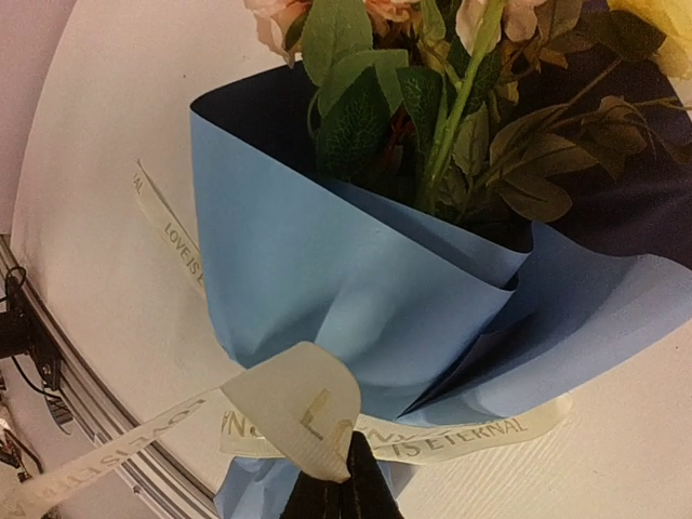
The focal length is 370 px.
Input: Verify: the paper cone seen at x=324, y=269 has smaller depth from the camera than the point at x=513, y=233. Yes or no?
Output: yes
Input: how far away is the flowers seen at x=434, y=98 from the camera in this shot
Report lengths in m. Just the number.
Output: 0.129
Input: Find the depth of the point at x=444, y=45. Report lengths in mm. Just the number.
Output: 126
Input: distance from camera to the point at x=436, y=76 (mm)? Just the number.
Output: 126
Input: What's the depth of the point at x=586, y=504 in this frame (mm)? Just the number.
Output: 168
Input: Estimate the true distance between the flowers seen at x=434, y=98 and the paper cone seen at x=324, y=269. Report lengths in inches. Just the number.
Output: 3.0
